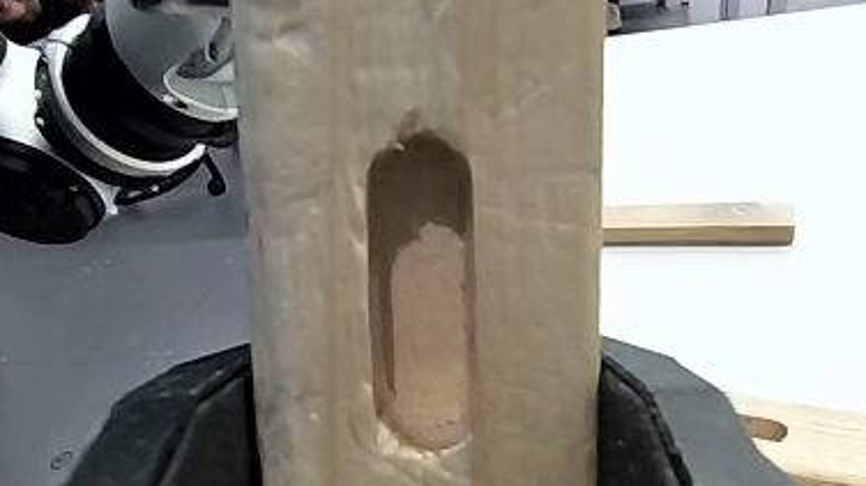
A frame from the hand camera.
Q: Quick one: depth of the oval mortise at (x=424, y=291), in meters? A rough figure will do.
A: 0.08 meters
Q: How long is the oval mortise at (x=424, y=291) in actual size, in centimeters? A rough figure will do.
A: 4 centimeters
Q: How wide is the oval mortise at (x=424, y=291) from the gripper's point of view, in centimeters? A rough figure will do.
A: 1 centimeter
